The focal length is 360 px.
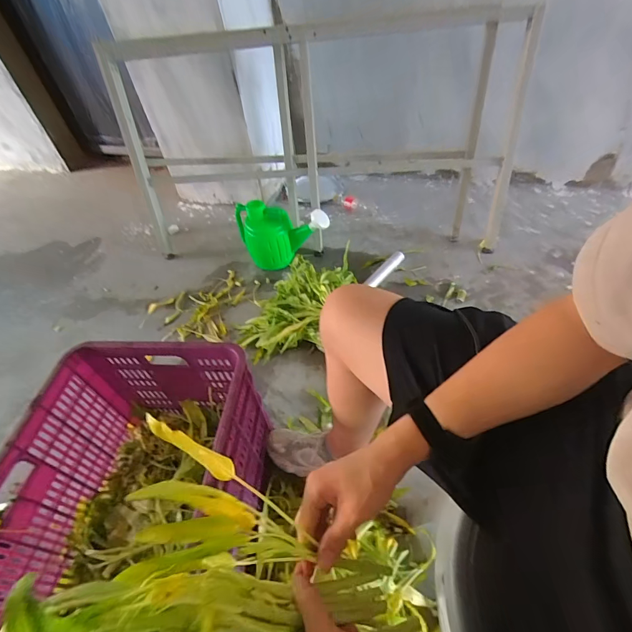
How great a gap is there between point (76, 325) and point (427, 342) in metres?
1.341

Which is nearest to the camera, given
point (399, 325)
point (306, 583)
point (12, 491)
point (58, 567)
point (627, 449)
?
point (627, 449)

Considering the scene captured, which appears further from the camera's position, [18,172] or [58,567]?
[18,172]

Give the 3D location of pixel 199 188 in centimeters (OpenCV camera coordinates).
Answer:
(-55.6, -60.7, 170.8)

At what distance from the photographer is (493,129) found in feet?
4.280

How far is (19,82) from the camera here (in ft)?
6.112

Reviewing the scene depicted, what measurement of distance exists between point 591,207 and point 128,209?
7.399 ft

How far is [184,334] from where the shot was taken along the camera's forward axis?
4.100 ft

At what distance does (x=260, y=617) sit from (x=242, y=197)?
1.764 metres

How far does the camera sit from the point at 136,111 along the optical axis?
1823mm

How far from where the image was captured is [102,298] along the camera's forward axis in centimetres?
143.2

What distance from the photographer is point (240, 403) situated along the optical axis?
28.85 inches

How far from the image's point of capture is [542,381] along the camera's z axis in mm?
362

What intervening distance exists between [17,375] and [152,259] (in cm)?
61.8

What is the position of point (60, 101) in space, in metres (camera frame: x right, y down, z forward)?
(-1.434, -1.203, 2.016)

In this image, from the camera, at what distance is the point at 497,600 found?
0.387 meters

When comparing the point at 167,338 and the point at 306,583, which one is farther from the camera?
the point at 167,338

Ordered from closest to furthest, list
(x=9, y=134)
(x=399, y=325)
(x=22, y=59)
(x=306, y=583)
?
(x=306, y=583)
(x=399, y=325)
(x=22, y=59)
(x=9, y=134)

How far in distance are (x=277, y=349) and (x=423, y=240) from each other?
2.683 ft

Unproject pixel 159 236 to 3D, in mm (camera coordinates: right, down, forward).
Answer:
(-744, -379, 1711)

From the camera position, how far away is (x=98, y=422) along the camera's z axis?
860 mm

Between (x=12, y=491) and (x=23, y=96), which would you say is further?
(x=23, y=96)

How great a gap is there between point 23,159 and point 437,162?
2291mm
